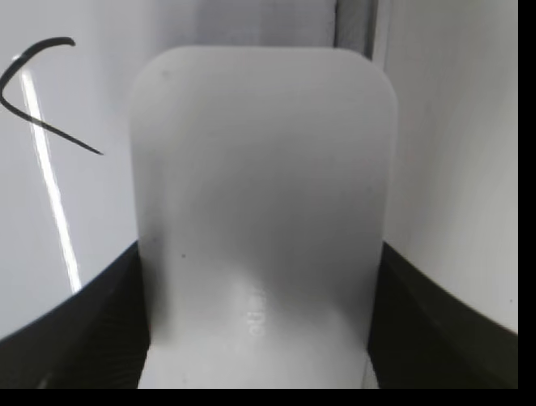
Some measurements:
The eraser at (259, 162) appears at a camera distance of 9.0 centimeters.
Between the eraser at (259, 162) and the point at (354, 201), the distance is 2.5 centimeters.
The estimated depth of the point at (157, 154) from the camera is 9.0 centimeters.
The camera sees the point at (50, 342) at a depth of 6.9 centimeters.
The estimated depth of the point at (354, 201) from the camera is 9.4 centimeters.
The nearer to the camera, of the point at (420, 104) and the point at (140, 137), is the point at (140, 137).
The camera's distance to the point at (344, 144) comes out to 9.0 centimeters.
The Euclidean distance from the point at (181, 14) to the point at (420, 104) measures 10.1 centimeters.
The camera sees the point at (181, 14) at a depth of 15.2 centimeters.
